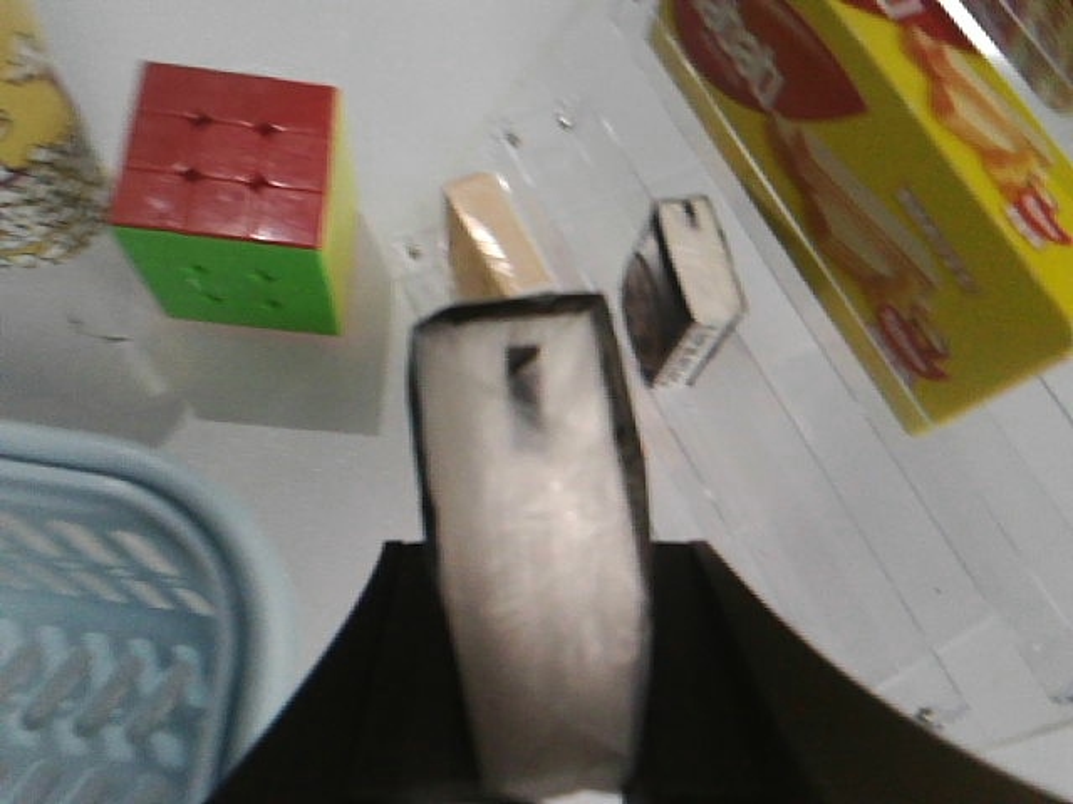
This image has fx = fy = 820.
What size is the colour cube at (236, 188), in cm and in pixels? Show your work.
True size ≈ 12.3 cm
Endpoints: (220, 322), (251, 76)
Size in pixels = √((251 - 220)² + (322 - 76)²) = 248 px
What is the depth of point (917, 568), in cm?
45.5
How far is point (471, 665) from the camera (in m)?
0.084
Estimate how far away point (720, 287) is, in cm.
32.3
